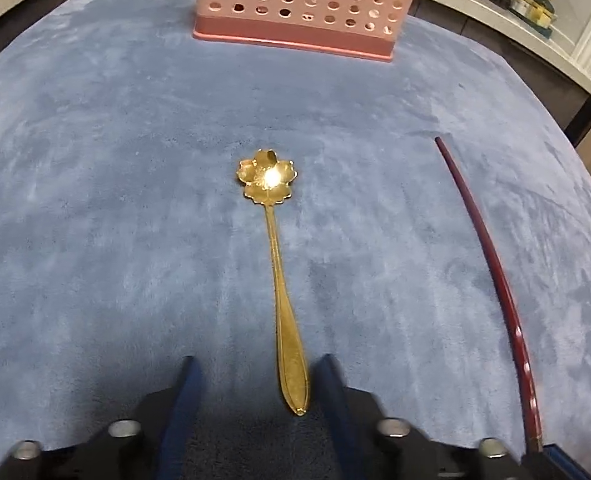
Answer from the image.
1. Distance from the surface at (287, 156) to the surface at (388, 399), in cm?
13.0 centimeters
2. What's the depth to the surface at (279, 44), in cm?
25.8 centimeters
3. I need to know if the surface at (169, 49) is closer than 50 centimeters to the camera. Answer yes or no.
yes
